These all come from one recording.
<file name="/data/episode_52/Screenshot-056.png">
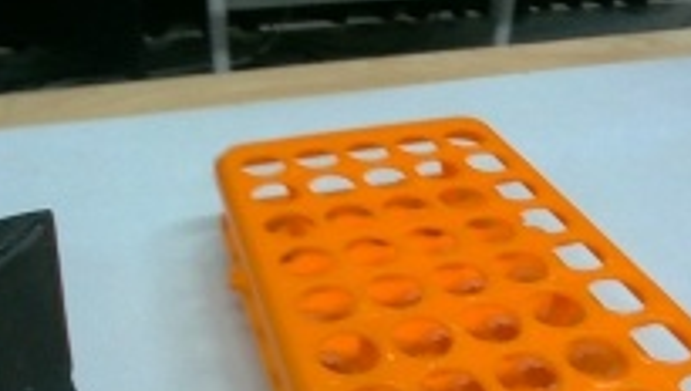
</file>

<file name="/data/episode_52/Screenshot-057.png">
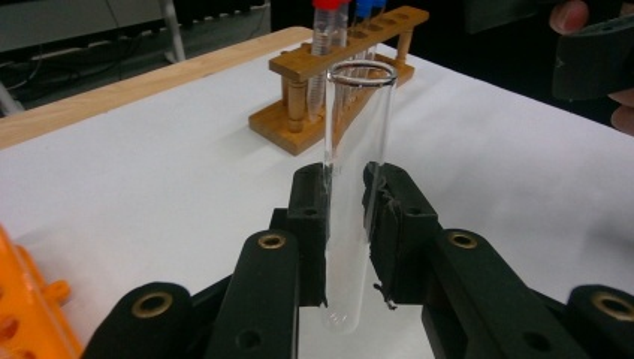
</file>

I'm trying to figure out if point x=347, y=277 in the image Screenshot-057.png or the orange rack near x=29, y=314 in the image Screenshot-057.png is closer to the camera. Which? point x=347, y=277 in the image Screenshot-057.png
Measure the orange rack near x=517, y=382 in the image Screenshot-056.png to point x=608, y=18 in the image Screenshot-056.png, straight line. roughly 2.520 m
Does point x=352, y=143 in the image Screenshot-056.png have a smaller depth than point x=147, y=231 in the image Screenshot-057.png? nope
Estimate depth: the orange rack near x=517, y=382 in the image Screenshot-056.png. roughly 0.208 m
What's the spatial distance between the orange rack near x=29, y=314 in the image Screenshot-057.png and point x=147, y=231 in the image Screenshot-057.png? roughly 0.096 m
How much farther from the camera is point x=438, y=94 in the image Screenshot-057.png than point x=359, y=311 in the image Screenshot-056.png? 0.200 m
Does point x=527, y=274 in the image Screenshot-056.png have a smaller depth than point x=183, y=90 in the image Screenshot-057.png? yep
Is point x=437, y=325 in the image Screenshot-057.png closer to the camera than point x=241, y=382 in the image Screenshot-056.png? yep
